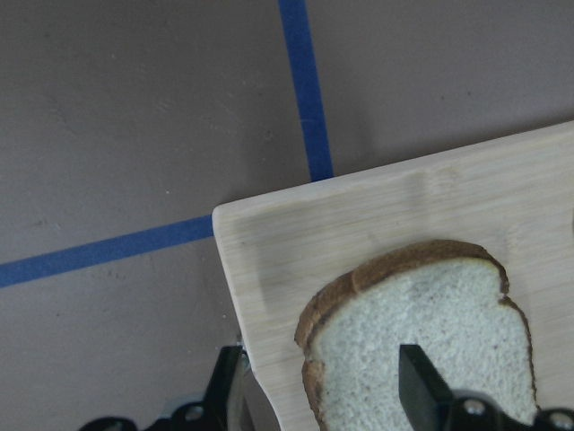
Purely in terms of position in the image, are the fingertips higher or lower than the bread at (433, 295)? The fingertips are lower in the image.
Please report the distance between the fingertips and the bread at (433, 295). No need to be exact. The gap is 0.06 metres.
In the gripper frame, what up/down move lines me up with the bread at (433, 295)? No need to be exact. It's 0.02 metres up in the gripper's frame.
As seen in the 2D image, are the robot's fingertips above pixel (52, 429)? Yes.
